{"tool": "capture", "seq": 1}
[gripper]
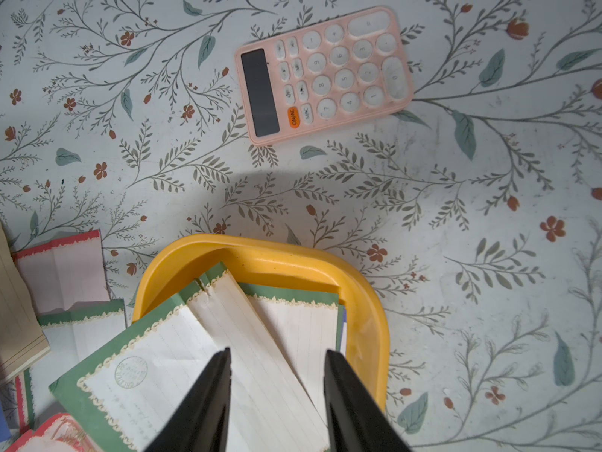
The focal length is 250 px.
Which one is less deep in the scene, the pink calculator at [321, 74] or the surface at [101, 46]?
pink calculator at [321, 74]
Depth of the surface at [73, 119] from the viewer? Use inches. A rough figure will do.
10
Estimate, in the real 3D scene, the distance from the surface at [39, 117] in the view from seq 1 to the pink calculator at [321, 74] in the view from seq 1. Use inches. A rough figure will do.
12
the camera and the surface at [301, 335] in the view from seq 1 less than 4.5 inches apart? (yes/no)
no
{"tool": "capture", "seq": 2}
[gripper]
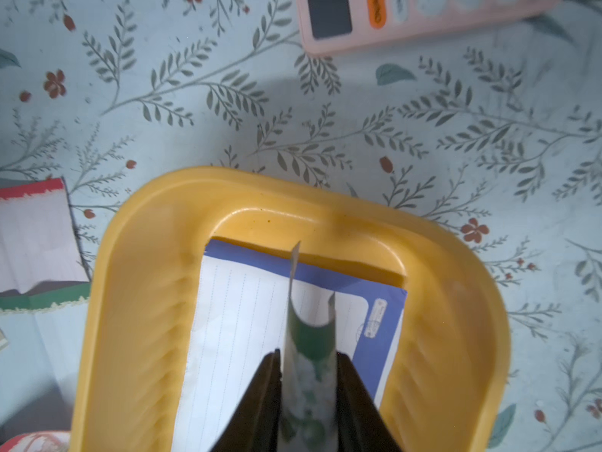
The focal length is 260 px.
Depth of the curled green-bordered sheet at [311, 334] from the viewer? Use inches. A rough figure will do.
3
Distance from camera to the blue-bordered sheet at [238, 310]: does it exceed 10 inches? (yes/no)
no
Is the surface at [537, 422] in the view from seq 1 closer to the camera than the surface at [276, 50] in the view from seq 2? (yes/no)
no
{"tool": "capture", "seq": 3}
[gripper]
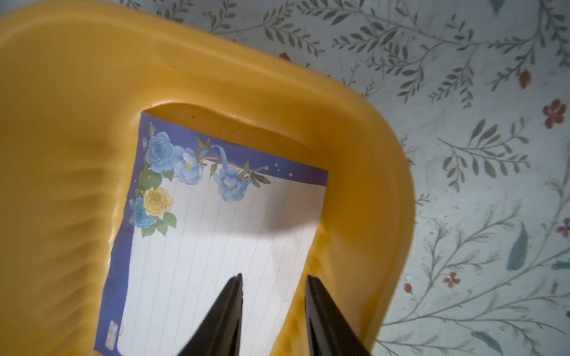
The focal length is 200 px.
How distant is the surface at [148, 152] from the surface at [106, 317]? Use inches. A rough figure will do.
4
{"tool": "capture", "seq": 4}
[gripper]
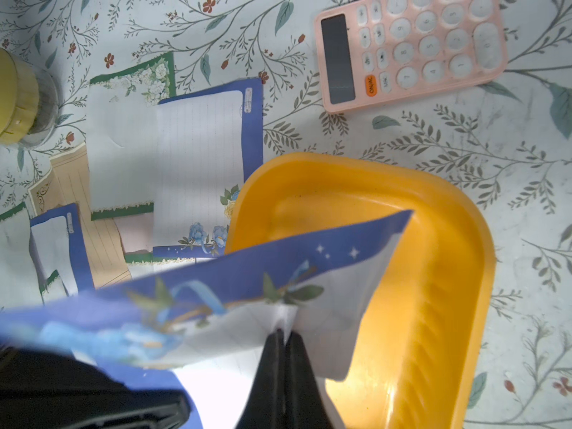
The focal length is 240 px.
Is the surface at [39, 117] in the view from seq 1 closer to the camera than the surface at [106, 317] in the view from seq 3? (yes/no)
no
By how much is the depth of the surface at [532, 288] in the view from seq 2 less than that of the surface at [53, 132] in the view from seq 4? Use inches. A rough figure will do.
7
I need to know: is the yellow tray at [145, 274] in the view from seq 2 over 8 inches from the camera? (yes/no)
no
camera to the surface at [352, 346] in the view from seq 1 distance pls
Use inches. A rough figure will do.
8
